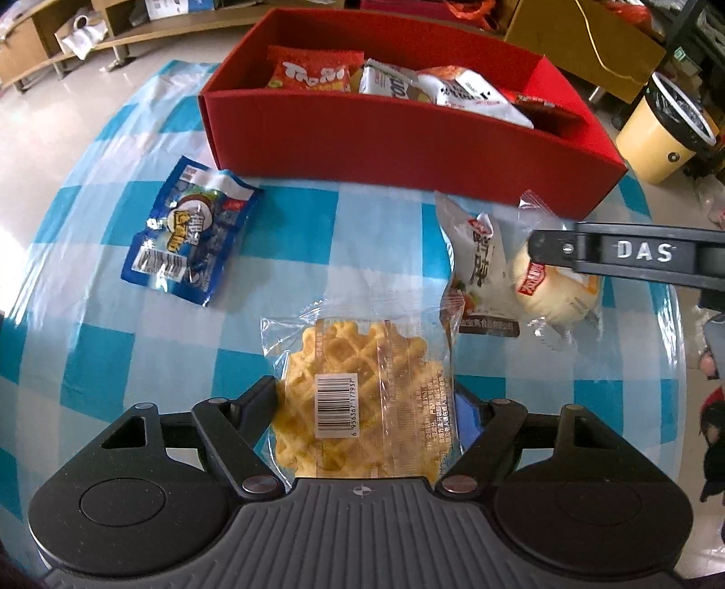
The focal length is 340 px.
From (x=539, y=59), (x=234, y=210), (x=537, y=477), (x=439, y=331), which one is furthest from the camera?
(x=539, y=59)

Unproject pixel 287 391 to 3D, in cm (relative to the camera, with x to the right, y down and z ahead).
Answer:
(-3.0, 3.4, 13.1)

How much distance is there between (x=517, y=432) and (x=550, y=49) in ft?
3.06

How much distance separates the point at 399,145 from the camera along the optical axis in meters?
0.18

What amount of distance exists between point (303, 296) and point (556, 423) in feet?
0.47

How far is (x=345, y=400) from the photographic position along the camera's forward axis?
0.412ft

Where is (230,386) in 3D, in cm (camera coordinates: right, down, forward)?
(-6.9, 4.2, 16.6)

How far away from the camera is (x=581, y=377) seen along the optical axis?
0.630 ft

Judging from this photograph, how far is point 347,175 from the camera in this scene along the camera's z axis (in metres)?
0.21

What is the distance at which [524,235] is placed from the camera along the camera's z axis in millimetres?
222

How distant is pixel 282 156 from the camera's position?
0.19m

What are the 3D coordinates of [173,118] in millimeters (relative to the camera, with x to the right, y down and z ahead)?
(-166, -166, 232)

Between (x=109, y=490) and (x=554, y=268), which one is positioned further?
(x=554, y=268)

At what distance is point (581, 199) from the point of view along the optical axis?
209 mm

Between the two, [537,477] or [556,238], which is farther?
[556,238]

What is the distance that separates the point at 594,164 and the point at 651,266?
113 millimetres

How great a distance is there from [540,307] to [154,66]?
1103mm

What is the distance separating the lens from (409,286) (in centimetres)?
19.7

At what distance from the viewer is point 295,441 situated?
0.12m

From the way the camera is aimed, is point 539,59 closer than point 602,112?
Yes

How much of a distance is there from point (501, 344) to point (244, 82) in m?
0.25

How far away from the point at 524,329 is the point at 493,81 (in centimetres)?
27.4

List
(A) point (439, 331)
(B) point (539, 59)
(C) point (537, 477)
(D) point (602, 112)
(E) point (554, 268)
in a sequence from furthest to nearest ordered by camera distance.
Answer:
(D) point (602, 112) → (B) point (539, 59) → (E) point (554, 268) → (A) point (439, 331) → (C) point (537, 477)
